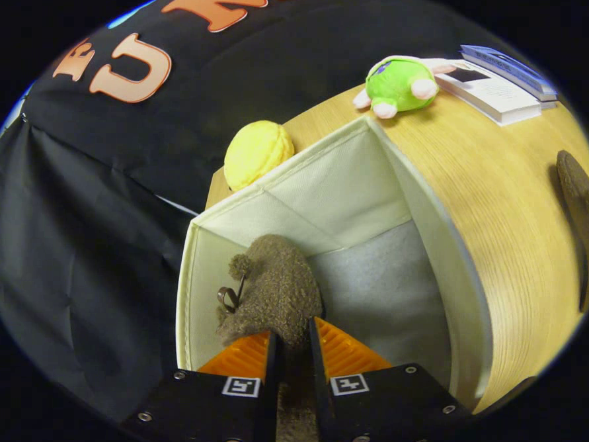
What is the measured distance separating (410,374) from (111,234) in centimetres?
86.8

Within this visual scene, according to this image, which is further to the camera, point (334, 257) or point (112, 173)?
point (112, 173)

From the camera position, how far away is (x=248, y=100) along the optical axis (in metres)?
0.511

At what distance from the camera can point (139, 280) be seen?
0.598 meters

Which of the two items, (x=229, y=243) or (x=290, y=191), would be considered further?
(x=229, y=243)

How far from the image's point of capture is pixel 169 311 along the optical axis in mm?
637

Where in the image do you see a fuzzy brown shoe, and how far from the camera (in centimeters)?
(275,292), 14.5 centimeters

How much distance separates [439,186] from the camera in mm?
240

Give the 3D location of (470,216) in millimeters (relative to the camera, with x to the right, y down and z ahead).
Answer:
(215, -11, 201)

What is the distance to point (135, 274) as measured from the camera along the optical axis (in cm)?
59.7

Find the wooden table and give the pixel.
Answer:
[497, 183]

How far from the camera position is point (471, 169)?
0.707 feet

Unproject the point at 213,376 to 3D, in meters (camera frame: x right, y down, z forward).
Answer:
(-0.033, 0.073, 0.062)

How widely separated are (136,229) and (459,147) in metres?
0.931

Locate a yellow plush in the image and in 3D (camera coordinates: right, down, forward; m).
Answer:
(257, 153), at (-0.064, -0.134, 0.357)

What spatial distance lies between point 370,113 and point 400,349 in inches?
17.62

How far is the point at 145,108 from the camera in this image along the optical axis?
45.9 cm

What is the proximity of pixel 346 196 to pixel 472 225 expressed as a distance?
17.1 centimetres

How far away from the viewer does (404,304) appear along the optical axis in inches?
8.30

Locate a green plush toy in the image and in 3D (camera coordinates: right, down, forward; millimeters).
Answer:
[399,84], at (157, -238, 233)

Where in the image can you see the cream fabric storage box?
(451, 263)

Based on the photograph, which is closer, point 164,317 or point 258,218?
point 258,218
